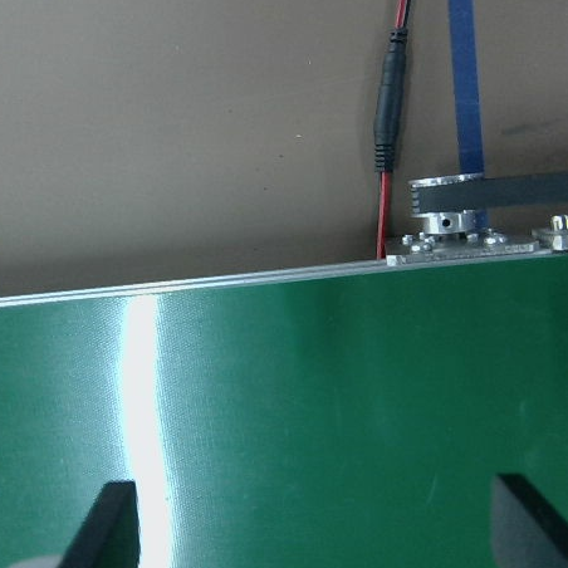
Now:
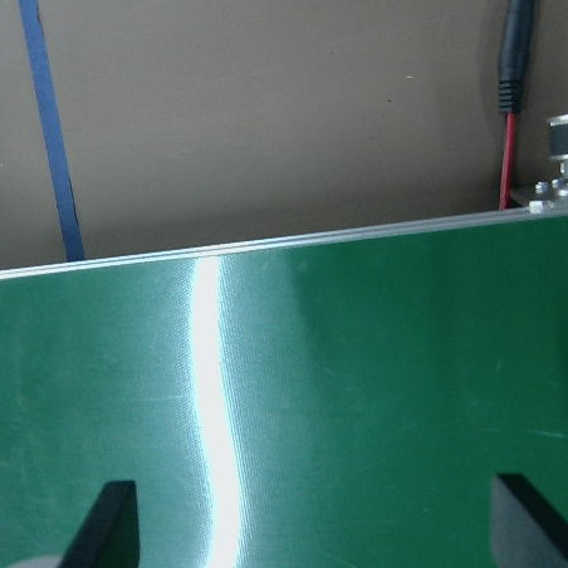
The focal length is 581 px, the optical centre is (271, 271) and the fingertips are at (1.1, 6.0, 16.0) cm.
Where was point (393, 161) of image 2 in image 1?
[285, 210]
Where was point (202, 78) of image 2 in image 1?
[110, 127]
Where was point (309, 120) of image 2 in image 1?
[210, 170]
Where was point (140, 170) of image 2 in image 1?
[49, 209]
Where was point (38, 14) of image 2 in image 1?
out of view
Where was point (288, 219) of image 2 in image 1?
[192, 259]
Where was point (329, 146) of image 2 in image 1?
[228, 194]
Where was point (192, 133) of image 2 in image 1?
[100, 177]
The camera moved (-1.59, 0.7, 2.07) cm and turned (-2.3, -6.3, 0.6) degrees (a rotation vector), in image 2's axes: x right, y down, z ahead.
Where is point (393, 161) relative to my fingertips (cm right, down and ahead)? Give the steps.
Match in image 1: (285, 210)
Lens distortion: small
Without the rotation = (285, 210) rotated by (2.3, 6.3, -0.6) degrees = (349, 185)
Shift in x = 349 − 393 = -44 px
Pixels from centre = 349 − 271 = 78 px
Depth = (focal length × move right − pixels from centre × move ahead) ÷ shift = (581 × (-1.59) − 78 × 2.07) ÷ (-44) = (-923.79 − 161.46) ÷ (-44) = -1085.25 ÷ (-44) = 24.7 cm
Right of the camera = (x − centre x) × depth ÷ focal length = (393 − 271) × 24.7 ÷ 581 = 5.2 cm
Down from the camera = (y − centre y) × depth ÷ focal length = (161 − 271) × 24.7 ÷ 581 = -4.7 cm
From the fingertips = (right, down, depth) − fingertips = (5.2, -4.7, 24.7) − (1.1, 6.0, 16.0) = (4.1, -10.7, 8.7) cm
Between the fingers? no
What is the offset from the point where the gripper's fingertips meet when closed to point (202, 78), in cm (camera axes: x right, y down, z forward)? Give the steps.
Match in image 1: (110, 127)
Lens distortion: small
Without the rotation = (110, 127) rotated by (2.3, 6.3, -0.6) degrees = (174, 107)
Shift in y = 107 − 78 = 29 px
Pixels from centre = 107 − 271 = -164 px
Depth = (focal length × move down − pixels from centre × move ahead) ÷ shift = (581 × 0.7 − (-164) × 2.07) ÷ 29 = (406.7 − (-339.48)) ÷ 29 = 746.18 ÷ 29 = 25.7 cm
Right of the camera = (x − centre x) × depth ÷ focal length = (202 − 271) × 25.7 ÷ 581 = -3.1 cm
Down from the camera = (y − centre y) × depth ÷ focal length = (78 − 271) × 25.7 ÷ 581 = -8.5 cm
From the fingertips = (right, down, depth) − fingertips = (-3.1, -8.5, 25.7) − (1.1, 6.0, 16.0) = (-4.2, -14.5, 9.7) cm
Between the fingers? no
